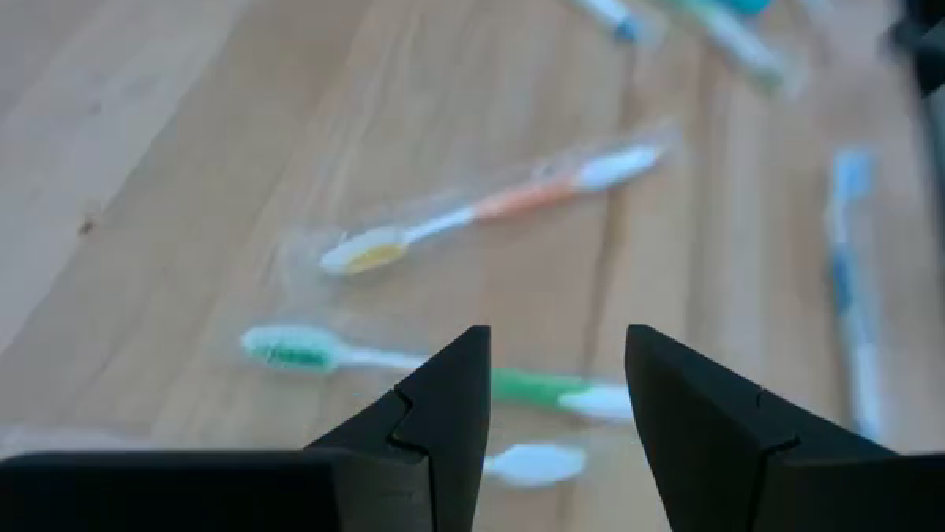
(1) Shift the hand to face the green toothbrush at (534,389): how much over and up or down?
Solution: left by 0.0in / down by 2.4in
(2) Report the depth value at the green toothbrush at (534,389).
Solution: 7.8in
(3) Would the gripper have to move left or right to meet the orange toothbrush at (491,207)?
Solution: left
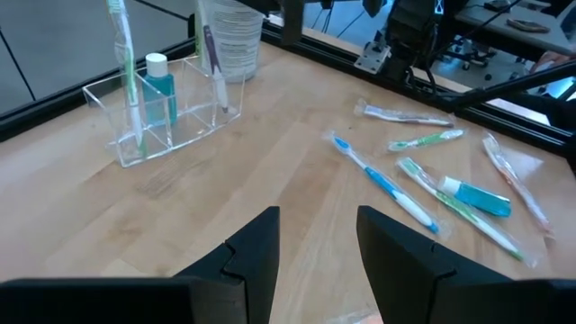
(4) Shift the hand to face the wrapped toothbrush at (211,49): how much over and up or down?
Solution: left by 4.4in / up by 2.6in
(5) Report the depth value at the wrapped toothbrush at (211,49).
Solution: 14.6in
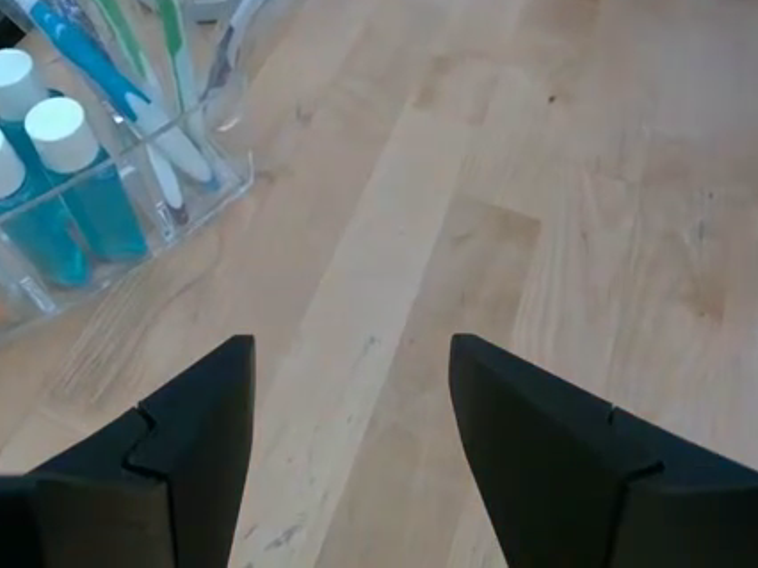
(6) Report the depth value at the holder at (79,266).
Solution: 10.6in
